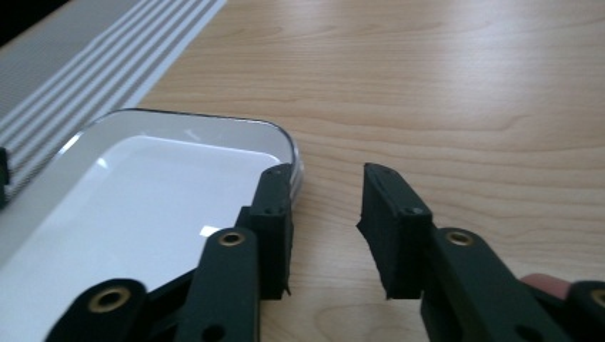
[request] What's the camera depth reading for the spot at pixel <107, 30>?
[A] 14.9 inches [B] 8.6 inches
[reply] [A]
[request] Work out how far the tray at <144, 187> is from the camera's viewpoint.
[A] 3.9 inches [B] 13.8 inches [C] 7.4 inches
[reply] [C]
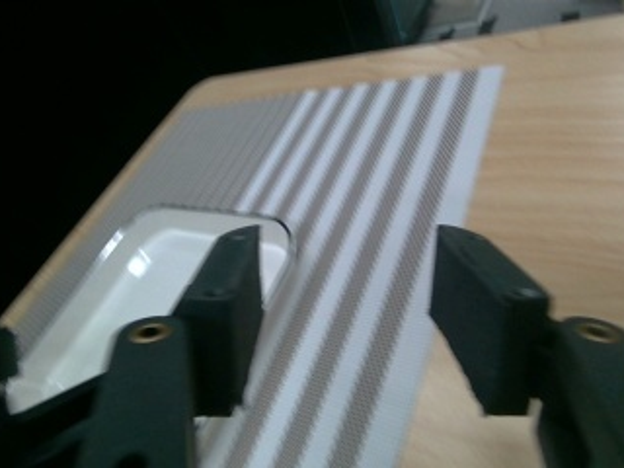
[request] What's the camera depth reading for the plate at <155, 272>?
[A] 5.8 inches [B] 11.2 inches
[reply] [B]
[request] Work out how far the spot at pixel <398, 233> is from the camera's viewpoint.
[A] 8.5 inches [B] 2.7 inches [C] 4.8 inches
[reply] [A]
